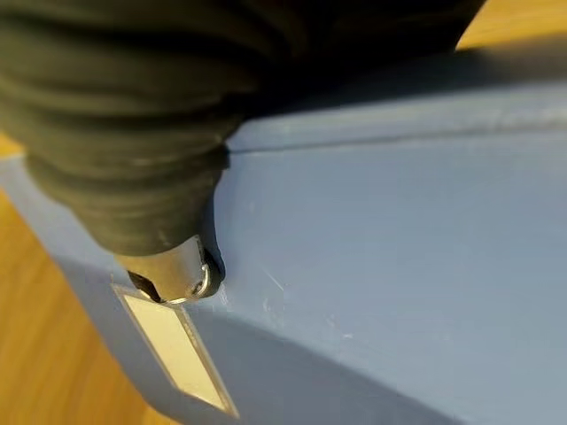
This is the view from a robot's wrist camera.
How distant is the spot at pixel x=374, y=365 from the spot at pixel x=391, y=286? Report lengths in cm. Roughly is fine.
3

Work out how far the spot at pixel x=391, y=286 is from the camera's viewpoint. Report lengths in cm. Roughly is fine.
9

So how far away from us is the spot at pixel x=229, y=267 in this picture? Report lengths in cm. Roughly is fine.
13

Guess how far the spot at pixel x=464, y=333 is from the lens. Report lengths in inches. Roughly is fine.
3

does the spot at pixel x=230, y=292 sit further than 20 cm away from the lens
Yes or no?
no

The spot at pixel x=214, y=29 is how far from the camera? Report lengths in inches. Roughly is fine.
2

